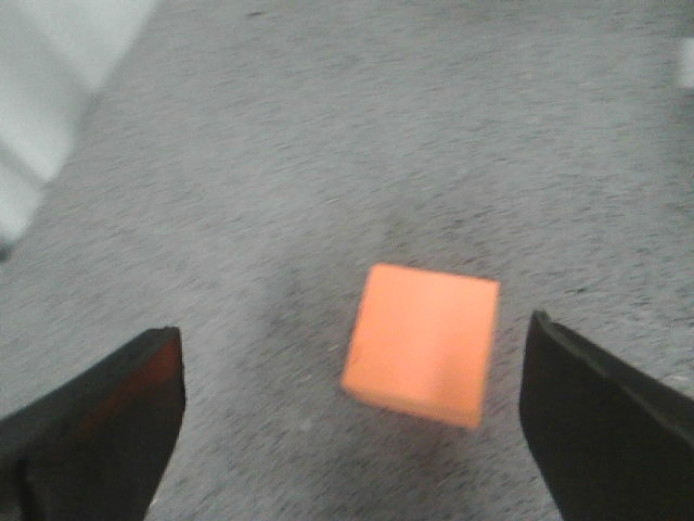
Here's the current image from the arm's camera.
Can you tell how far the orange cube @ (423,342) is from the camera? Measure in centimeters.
24.3 centimetres.

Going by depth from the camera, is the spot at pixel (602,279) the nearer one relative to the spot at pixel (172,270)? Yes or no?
Yes.

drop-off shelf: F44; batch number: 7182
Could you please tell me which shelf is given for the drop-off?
The drop-off shelf is F44.

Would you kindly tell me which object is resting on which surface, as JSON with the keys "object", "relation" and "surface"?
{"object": "orange block", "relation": "on", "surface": "speckled grey surface"}

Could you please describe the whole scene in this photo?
The photo looks down at a speckled grey surface with a plain orange block resting on it. Two dark gripper fingers reach in from the lower left and lower right, one on either side of the block. Something pale and blurry shows in the upper left corner, and there is a bit more at the right edge.

